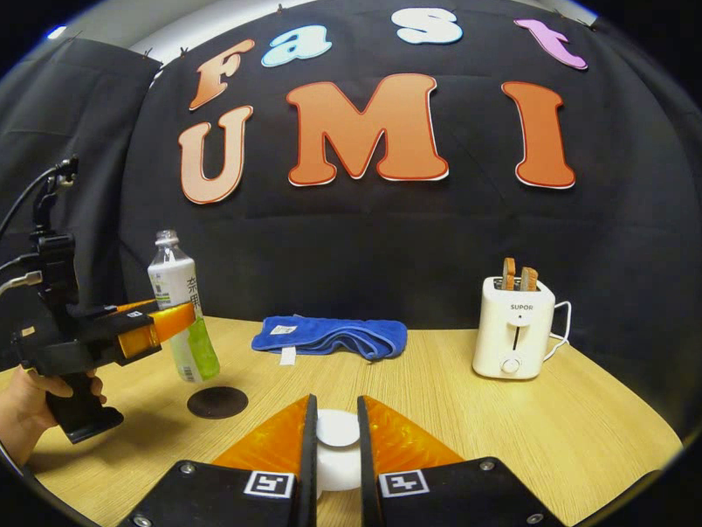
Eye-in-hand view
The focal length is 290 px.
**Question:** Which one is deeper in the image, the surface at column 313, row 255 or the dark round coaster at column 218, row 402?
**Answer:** surface at column 313, row 255

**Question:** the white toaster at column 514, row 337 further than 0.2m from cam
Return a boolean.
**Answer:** True

